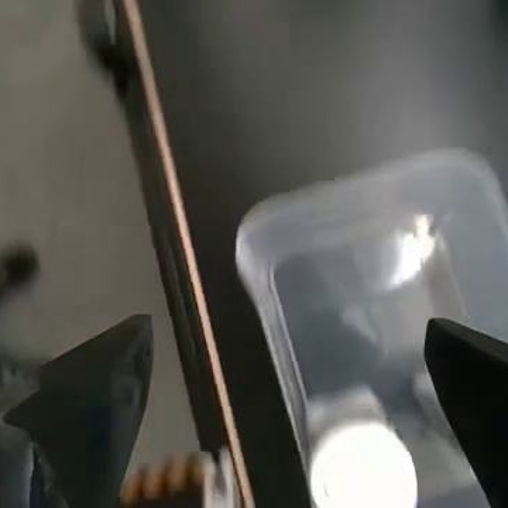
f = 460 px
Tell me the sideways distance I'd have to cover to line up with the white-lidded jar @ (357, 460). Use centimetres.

4.2cm to the right

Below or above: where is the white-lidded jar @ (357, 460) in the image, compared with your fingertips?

below

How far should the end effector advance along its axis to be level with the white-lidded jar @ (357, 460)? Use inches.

roughly 2.8in

